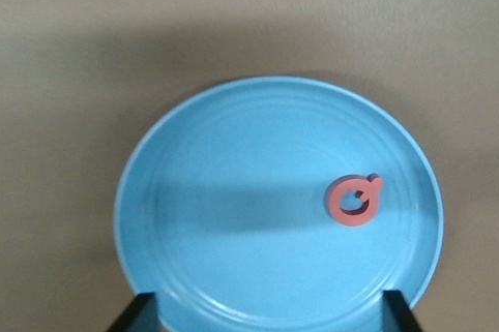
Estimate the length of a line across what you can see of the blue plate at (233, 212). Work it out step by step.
Actual span ≈ 19.5 cm
Edges: (165, 326), (389, 116)
Apparent span = sqrt((389 - 165)^2 + (326 - 116)^2) = 307 px
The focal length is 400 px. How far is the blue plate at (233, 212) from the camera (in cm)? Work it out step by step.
Depth = focal length * actual span / apparent span = 400 * 19.5 / 307 = 25.4 cm
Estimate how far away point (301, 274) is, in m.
0.271
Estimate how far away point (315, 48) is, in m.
0.233
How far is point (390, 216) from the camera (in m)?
0.256
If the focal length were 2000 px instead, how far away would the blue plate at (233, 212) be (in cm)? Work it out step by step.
Depth = focal length * actual span / apparent span = 2000 * 19.5 / 307 = 127.0 cm
